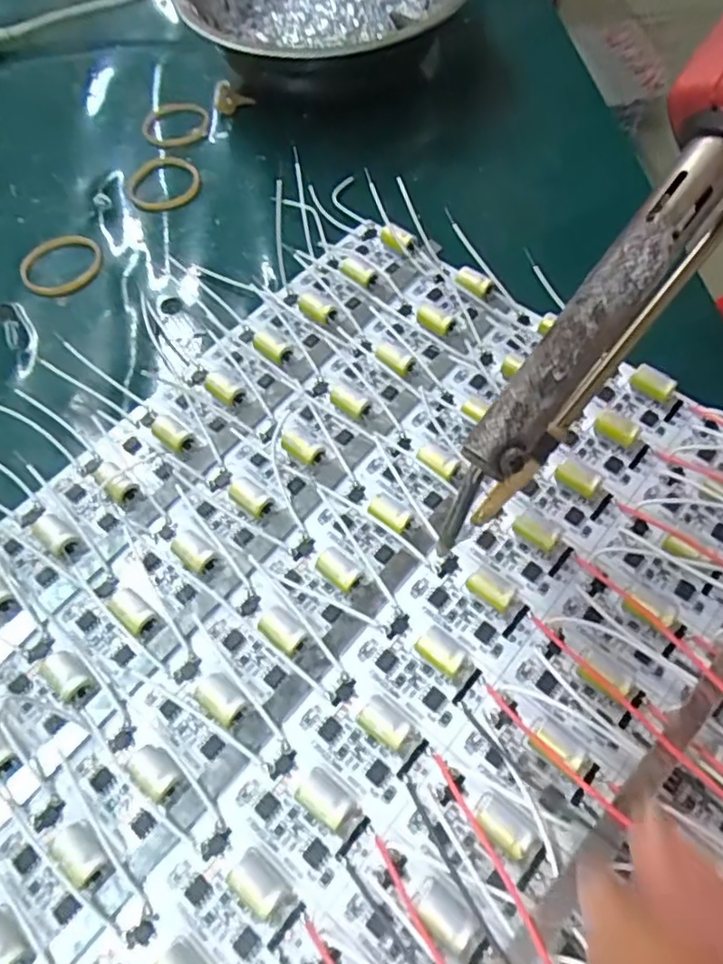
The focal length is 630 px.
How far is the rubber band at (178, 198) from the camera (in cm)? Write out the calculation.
Edge pixels: (127, 184), (201, 184)
Actual size ≈ 3.2 cm
Size in the image = 201 − 127 = 74 px
Depth = focal length × actual size / size in the image = 630 × 3.2 / 74 = 27.2 cm
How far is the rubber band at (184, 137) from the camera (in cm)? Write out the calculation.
Edge pixels: (142, 125), (210, 125)
Actual size ≈ 3.1 cm
Size in the image = 210 − 142 = 68 px
Depth = focal length × actual size / size in the image = 630 × 3.1 / 68 = 28.7 cm
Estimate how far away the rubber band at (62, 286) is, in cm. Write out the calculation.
Edge pixels: (20, 266), (102, 266)
Actual size ≈ 3.2 cm
Size in the image = 102 − 20 = 82 px
Depth = focal length × actual size / size in the image = 630 × 3.2 / 82 = 24.6 cm
